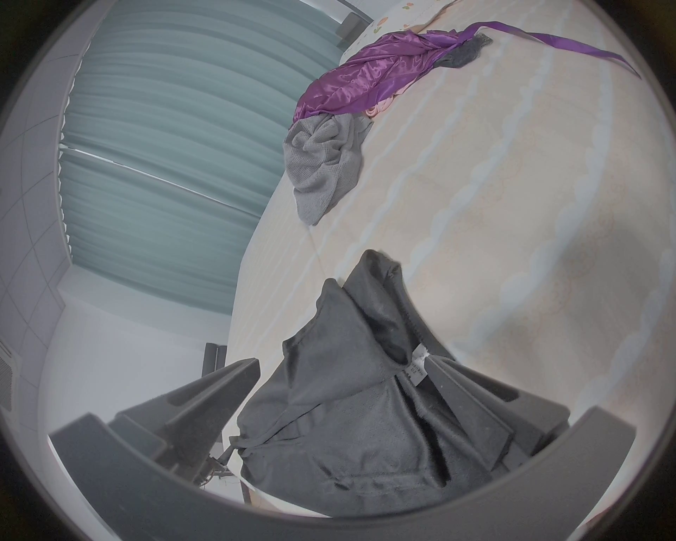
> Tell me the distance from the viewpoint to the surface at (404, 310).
about 5.6 in
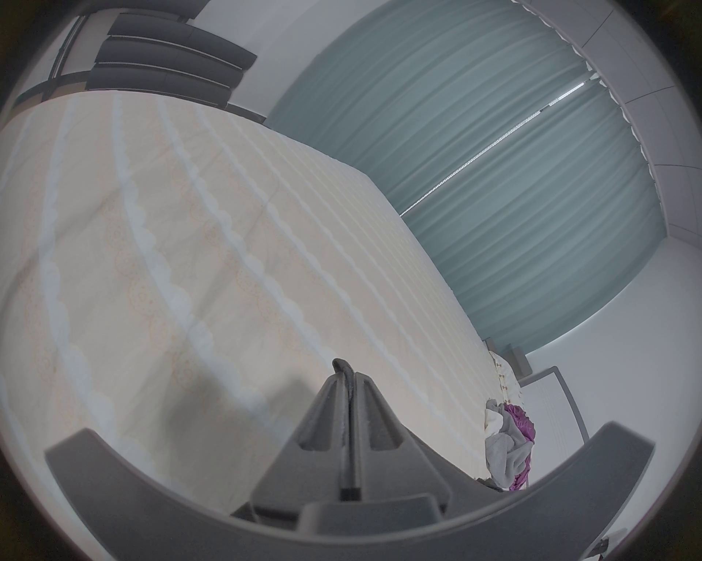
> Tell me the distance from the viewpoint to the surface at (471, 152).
about 39.2 in
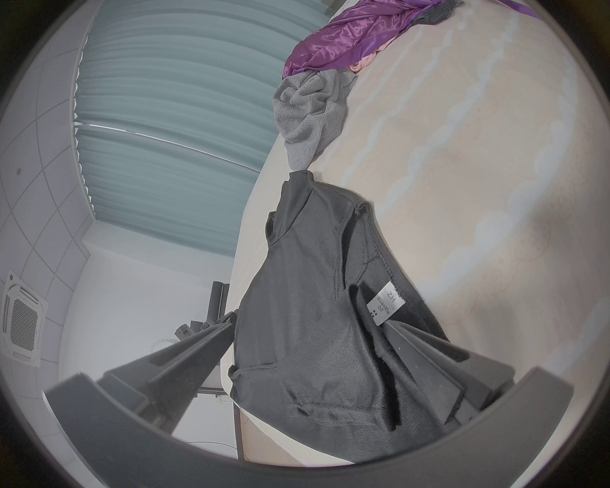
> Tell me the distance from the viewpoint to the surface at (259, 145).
about 53.1 in
